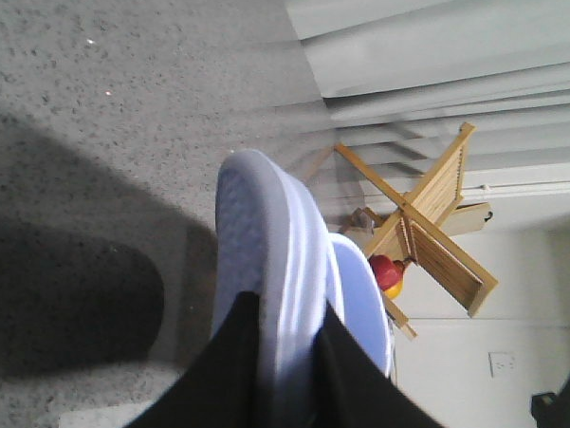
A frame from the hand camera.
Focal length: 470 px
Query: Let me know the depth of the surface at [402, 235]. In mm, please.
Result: approx. 1046 mm
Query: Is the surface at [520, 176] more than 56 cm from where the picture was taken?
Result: yep
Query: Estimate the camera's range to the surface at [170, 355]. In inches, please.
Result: approx. 12.2 in
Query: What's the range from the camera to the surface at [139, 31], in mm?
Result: approx. 292 mm
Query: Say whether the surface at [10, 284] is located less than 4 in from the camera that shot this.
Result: nope
